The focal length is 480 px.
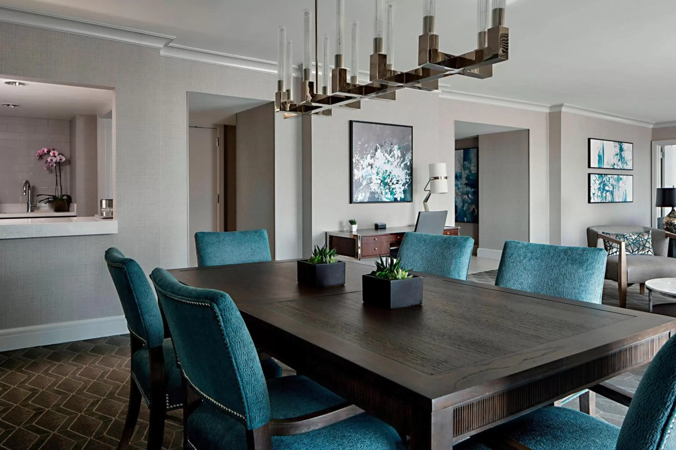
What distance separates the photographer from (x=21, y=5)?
3.36 m

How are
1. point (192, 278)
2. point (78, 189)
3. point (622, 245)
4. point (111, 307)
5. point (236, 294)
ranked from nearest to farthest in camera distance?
point (236, 294), point (192, 278), point (111, 307), point (622, 245), point (78, 189)

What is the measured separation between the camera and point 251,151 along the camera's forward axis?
5465 mm

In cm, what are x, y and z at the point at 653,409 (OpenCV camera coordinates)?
(58, 34, 88)

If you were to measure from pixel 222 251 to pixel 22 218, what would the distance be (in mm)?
4655

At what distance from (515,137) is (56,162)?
22.4ft

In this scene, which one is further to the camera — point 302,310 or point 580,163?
point 580,163

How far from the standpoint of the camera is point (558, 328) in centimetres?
145

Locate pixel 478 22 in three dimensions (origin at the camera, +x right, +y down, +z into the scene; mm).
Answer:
(533, -768, 1826)

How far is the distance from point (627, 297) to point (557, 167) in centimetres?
272

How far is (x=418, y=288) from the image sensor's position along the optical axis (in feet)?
5.87

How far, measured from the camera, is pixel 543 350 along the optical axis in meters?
1.24

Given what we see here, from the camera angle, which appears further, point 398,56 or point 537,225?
point 537,225

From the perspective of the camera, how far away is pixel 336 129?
505cm

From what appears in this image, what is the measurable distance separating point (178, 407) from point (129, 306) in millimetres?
439

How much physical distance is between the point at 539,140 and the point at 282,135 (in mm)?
4450

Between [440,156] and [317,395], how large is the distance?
492 cm

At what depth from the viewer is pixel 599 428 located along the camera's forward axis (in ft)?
4.52

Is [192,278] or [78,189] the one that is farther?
[78,189]

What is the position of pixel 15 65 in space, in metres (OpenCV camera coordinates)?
(-2.35, -1.17, 3.52)

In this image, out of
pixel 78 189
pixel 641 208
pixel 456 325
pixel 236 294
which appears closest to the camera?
pixel 456 325

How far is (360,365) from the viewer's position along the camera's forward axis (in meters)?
1.14

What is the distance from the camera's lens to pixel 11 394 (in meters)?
2.78
